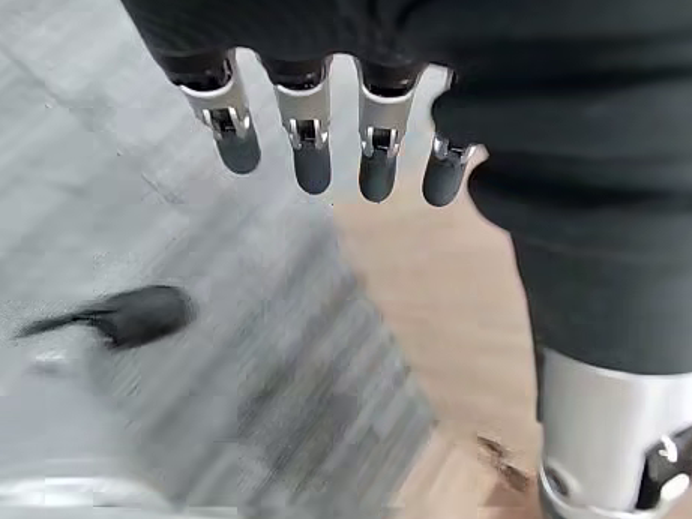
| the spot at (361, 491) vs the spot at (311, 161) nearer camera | the spot at (311, 161) |
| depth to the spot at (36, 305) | 52.2 centimetres |
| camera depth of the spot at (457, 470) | 69.3 centimetres |
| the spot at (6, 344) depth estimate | 50.5 centimetres |
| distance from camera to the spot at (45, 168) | 53.8 centimetres |
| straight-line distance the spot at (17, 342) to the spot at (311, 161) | 48.9 centimetres |
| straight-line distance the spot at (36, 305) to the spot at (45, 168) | 15.3 centimetres |
